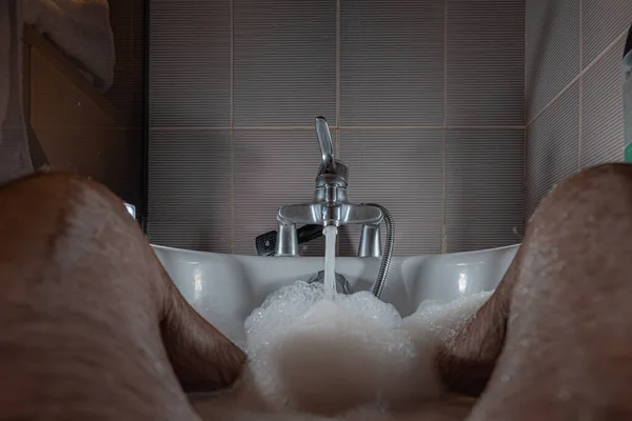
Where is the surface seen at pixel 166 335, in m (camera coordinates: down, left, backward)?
(0.09, 0.10, -0.39)

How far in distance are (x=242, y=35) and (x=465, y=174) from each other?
1.90 feet

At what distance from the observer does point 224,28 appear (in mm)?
1265

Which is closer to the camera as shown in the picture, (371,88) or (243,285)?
(243,285)

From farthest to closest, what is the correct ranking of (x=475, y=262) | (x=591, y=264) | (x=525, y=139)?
(x=525, y=139)
(x=475, y=262)
(x=591, y=264)

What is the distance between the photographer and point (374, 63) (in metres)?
1.25

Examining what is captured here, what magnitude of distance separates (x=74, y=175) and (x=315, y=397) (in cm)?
29

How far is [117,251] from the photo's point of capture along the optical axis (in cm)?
33

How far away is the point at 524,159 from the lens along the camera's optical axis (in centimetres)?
123

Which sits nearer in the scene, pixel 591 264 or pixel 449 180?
pixel 591 264

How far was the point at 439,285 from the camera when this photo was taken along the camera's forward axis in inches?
37.4

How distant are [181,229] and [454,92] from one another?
67 centimetres

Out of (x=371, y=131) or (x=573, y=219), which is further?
(x=371, y=131)

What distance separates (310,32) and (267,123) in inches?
8.8

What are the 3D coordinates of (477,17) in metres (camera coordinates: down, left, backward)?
(-0.42, -0.35, -1.24)

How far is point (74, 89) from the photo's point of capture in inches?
37.6

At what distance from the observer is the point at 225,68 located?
1.26m

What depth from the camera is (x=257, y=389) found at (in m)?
0.49

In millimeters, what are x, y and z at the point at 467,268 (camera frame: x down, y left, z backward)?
(95, -245, -917)

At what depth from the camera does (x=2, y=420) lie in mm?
204

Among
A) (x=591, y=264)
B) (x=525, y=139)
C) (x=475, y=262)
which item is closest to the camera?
(x=591, y=264)

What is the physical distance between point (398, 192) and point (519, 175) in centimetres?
27

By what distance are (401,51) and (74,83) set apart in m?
0.68
